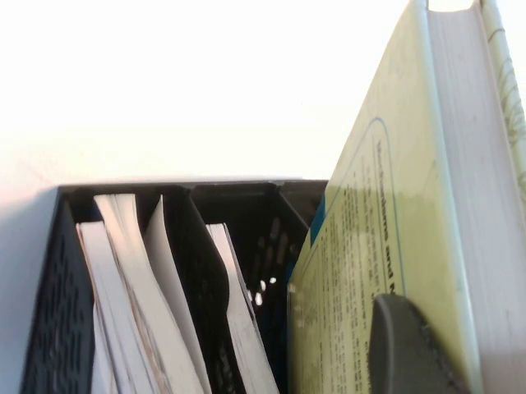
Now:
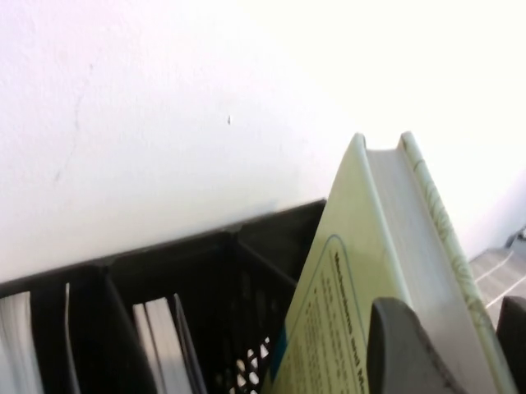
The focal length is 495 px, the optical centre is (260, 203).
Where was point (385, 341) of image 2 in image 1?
on the gripper
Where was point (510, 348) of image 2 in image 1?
on the gripper
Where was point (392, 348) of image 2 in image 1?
on the gripper
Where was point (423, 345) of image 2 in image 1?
on the gripper
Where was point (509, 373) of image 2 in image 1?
on the gripper
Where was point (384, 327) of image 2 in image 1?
on the gripper
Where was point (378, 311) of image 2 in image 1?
on the gripper
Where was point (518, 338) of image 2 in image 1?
on the gripper
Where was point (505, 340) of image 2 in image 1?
on the gripper
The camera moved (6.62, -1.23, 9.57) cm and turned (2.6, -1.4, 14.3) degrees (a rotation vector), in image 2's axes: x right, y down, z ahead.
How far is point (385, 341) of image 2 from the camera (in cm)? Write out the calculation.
In image 1: it moves with the camera, so can't triangulate
Estimated depth ≈ 8.6 cm
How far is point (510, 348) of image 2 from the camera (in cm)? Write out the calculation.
In image 1: it moves with the camera, so can't triangulate
Estimated depth ≈ 10.8 cm
